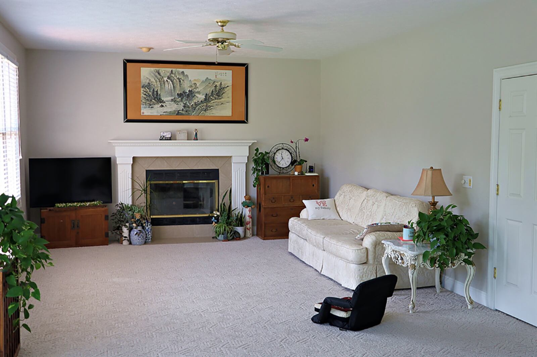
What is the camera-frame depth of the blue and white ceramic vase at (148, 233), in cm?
759.8
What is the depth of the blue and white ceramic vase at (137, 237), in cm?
740.2
